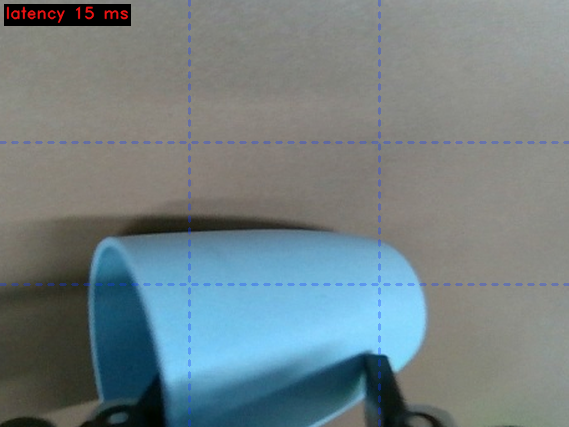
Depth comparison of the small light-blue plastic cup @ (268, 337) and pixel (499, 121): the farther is pixel (499, 121).
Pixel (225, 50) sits 15.5 centimetres from the camera.
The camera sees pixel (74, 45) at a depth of 13.7 centimetres.
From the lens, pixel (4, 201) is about 14.6 centimetres away.
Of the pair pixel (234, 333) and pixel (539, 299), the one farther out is pixel (539, 299).
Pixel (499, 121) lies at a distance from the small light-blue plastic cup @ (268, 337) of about 15.8 centimetres.
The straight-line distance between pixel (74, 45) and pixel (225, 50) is 4.4 centimetres.
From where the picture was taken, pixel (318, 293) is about 13.9 centimetres away.
